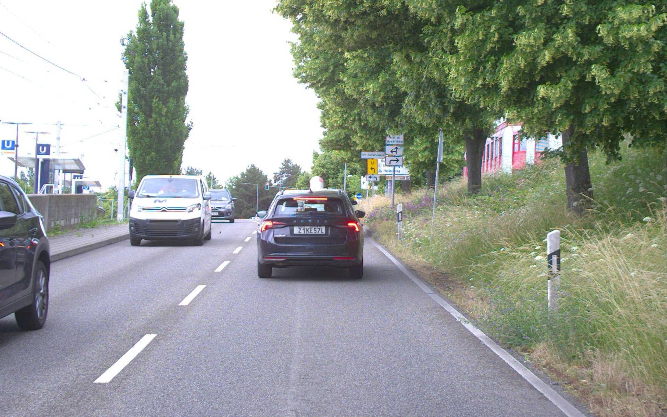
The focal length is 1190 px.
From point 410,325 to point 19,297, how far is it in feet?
14.6

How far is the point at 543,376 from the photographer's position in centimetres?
984

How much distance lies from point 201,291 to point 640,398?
9505 millimetres

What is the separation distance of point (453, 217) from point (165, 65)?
36081mm

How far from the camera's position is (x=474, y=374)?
32.6 feet

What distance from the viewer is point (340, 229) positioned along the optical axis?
18.5m

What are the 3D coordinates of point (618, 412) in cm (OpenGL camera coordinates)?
(193, -139, -797)

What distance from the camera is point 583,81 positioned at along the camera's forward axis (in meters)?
15.1

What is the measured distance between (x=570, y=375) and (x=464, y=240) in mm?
14363

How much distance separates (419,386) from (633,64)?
23.4ft

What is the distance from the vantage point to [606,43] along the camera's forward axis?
15184mm

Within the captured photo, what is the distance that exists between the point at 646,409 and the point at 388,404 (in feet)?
5.83

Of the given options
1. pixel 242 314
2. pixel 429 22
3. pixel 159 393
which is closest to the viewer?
pixel 159 393

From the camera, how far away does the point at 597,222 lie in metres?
16.3

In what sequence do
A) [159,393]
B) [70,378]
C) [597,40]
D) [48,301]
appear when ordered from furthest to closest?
[597,40] > [48,301] > [70,378] > [159,393]

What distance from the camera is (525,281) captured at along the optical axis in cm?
1336

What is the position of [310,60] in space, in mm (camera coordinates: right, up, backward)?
(-608, 4265, -35469)

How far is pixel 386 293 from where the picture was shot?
17.4 meters

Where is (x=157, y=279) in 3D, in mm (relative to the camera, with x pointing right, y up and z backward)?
(-2842, -1228, -19525)

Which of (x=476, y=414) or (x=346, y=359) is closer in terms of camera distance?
(x=476, y=414)

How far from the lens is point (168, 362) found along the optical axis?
10402mm

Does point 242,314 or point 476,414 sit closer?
point 476,414

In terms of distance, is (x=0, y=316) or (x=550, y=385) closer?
(x=550, y=385)
